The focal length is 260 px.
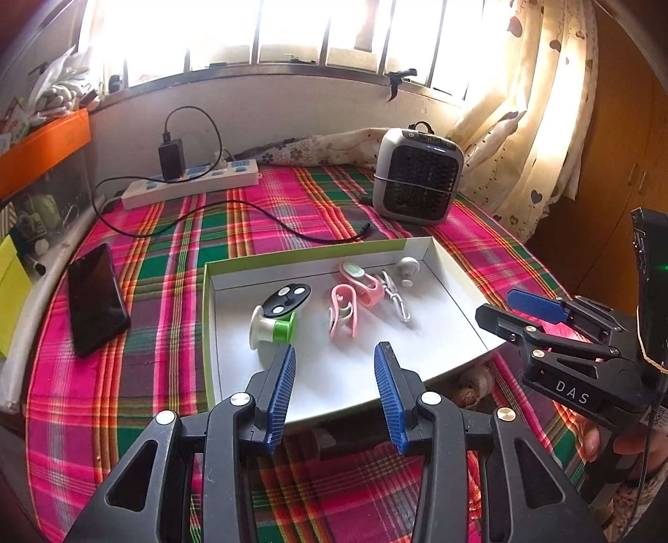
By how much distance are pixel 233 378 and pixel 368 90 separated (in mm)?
592

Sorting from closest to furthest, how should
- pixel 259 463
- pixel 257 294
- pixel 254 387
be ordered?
pixel 254 387
pixel 259 463
pixel 257 294

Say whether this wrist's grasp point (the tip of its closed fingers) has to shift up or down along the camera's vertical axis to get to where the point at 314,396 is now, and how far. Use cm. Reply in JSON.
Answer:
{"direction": "down", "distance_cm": 4.6}

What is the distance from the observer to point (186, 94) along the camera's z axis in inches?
13.34

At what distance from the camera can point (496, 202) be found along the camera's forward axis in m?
0.651

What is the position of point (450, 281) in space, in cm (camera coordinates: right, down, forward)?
(12.7, -0.3, 25.8)

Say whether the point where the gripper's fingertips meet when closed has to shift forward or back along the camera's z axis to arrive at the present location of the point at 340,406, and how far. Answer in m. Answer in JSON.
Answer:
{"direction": "forward", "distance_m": 0.039}

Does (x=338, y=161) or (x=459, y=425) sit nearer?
(x=459, y=425)

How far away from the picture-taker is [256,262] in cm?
22.4

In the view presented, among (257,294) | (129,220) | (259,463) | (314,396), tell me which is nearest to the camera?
(259,463)

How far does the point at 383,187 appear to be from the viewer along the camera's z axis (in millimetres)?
327

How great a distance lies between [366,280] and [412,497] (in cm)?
18.8

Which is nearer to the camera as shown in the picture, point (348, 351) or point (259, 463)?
point (259, 463)

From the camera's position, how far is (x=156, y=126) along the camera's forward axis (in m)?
0.353

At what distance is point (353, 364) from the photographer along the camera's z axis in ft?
0.639

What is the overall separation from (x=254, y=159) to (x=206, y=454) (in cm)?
48.6

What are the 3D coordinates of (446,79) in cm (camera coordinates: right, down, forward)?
(29.9, -54.1, 47.0)

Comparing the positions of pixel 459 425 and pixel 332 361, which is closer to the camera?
pixel 459 425

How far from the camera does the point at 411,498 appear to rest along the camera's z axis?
0.123m

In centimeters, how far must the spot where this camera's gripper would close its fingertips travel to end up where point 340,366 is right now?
6.8

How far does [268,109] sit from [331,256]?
39.5 centimetres

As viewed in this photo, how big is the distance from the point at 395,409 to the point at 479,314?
4.74 inches

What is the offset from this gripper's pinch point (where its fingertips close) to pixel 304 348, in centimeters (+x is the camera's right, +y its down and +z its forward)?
(-2.2, 1.6, 6.9)

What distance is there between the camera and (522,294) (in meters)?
0.170

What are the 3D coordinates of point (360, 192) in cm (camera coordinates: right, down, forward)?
(4.6, -15.9, 42.6)

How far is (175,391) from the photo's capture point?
0.516 feet

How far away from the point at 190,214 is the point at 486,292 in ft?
1.362
